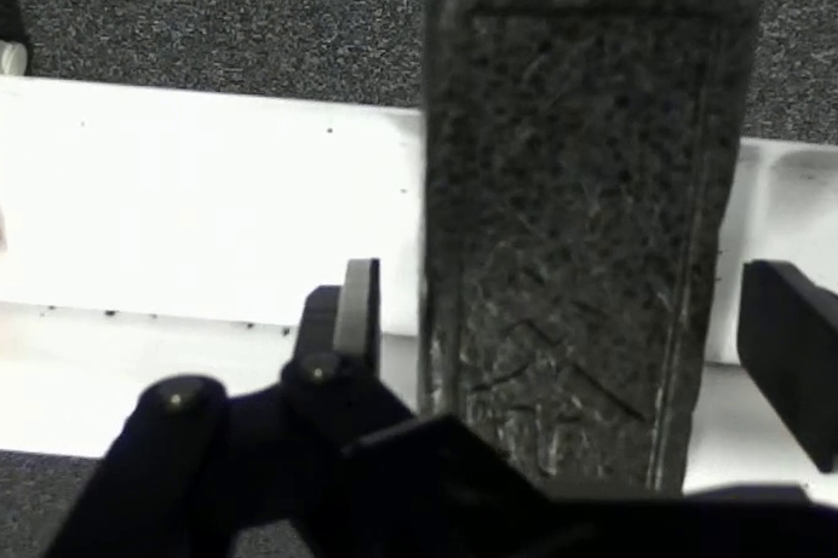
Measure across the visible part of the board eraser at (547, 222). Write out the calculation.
True size ≈ 5.1 cm
Endpoints: (422, 219), (719, 228)
Apparent size = √((719 - 422)² + (228 - 219)²) = 297 px
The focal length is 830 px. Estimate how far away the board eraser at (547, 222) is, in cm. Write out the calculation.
Distance from the camera = focal length × true size / apparent size = 830 × 5.1 / 297 = 14.3 cm
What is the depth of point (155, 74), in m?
1.032
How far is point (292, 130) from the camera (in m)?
0.171
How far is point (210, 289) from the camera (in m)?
0.197
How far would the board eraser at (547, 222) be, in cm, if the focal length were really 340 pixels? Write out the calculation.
Distance from the camera = focal length × true size / apparent size = 340 × 5.1 / 297 = 5.8 cm
